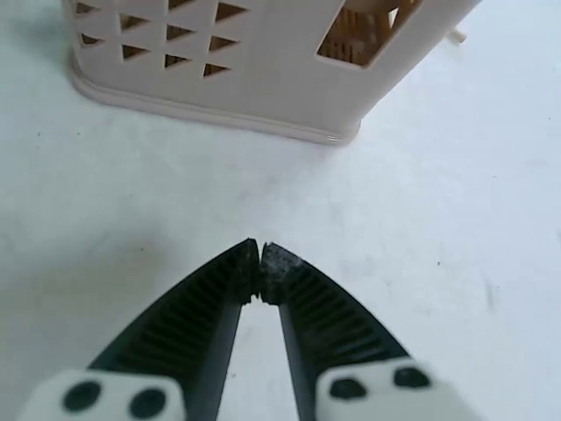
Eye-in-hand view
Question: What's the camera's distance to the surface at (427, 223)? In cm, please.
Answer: The camera is 22.2 cm from the surface at (427, 223).

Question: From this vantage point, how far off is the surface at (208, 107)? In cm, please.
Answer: About 19.4 cm.

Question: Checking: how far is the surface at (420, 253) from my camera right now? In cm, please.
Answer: Approximately 21.2 cm.

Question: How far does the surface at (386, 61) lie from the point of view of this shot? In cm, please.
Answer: About 15.7 cm from the camera.

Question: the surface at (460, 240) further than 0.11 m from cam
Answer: Yep

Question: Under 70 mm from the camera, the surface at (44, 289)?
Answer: Nope

